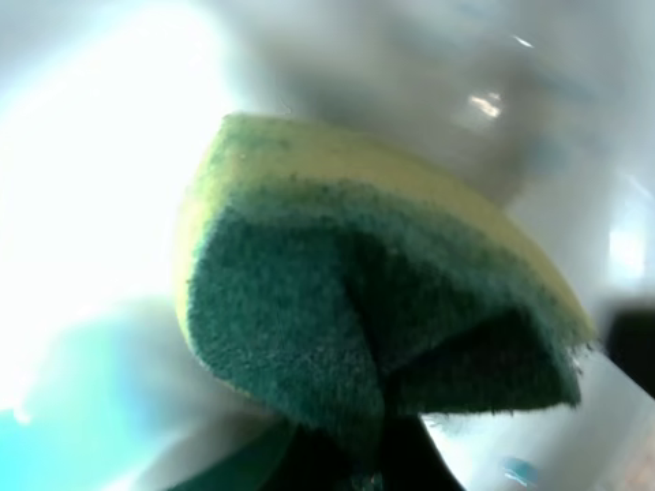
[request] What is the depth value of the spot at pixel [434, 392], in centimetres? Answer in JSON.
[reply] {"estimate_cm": 7.4}
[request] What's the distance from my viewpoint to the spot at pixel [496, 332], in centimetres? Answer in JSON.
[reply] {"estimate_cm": 7.6}
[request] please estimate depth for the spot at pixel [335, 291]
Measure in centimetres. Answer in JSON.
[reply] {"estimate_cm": 7.2}
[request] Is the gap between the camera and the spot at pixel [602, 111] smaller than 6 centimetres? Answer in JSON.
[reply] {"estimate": false}
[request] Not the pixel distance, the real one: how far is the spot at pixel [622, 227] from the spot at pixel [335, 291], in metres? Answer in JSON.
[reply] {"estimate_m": 0.102}
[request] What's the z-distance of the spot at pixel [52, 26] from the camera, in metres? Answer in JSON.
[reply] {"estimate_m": 0.064}
